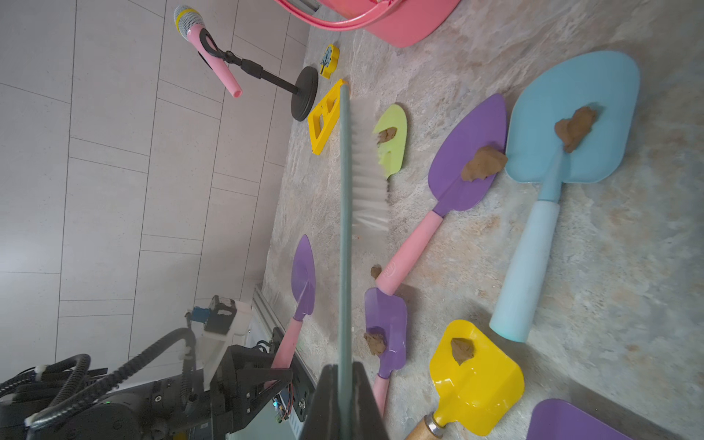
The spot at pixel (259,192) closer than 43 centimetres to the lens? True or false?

False

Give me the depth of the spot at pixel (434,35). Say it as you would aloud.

Thirty-one centimetres

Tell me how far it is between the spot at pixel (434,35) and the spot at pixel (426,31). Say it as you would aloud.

One centimetre

